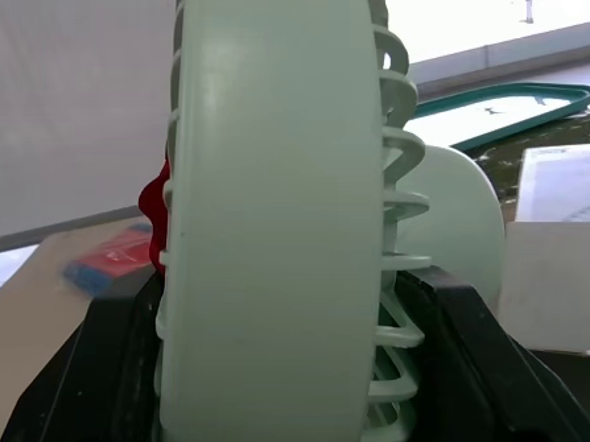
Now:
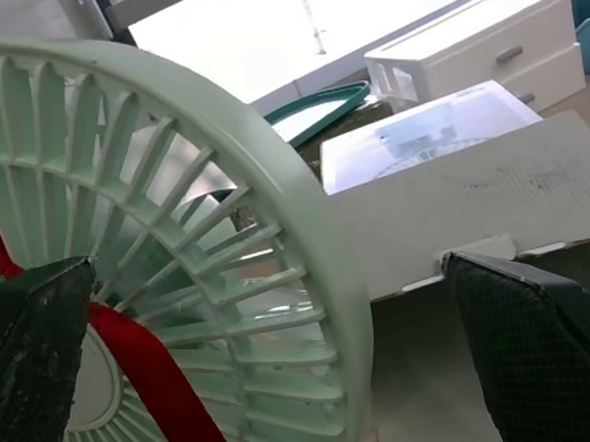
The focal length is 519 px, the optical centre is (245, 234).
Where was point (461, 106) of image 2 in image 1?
out of view
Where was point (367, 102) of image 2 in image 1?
[588, 111]
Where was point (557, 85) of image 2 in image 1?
out of view
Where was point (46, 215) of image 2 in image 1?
hidden
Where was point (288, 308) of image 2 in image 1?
hidden
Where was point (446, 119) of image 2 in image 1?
out of view
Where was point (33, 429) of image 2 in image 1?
on the gripper
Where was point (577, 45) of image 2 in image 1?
out of view
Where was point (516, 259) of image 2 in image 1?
out of view
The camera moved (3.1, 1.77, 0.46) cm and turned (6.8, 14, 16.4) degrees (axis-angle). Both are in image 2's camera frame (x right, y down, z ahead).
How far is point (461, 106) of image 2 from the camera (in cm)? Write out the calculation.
Match in image 1: out of view, so can't triangulate
Depth ≈ 39.8 cm
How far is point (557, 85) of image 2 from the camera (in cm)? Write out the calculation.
Match in image 1: out of view, so can't triangulate
Depth ≈ 49.4 cm
